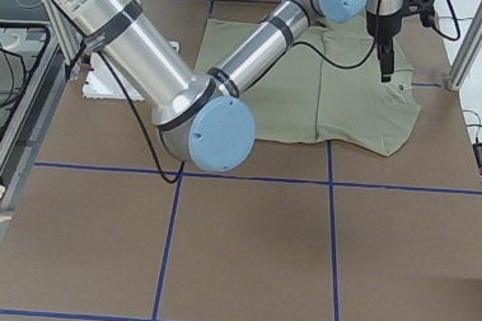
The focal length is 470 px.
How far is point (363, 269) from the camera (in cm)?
109.5
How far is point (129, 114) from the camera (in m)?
1.38
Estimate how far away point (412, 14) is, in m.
0.95
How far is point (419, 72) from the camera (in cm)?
148.3
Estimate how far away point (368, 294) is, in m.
1.06
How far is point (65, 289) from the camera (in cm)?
106.1
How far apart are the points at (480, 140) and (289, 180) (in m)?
0.65
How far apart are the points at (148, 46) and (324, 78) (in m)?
0.90
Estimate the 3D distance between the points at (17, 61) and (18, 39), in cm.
30.4
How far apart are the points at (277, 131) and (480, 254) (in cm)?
60.8
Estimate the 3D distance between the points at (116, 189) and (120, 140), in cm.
17.2
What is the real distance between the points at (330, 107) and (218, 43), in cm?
45.1
